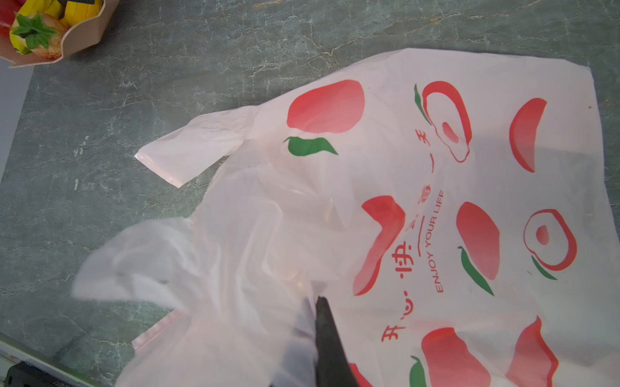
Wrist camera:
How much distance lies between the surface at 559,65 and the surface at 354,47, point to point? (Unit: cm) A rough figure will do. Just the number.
21
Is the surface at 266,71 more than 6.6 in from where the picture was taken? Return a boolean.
true
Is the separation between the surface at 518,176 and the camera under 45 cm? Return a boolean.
true
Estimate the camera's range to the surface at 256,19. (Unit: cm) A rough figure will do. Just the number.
30
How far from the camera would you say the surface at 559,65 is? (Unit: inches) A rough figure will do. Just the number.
9
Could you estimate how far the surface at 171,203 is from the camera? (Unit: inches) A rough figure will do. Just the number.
11
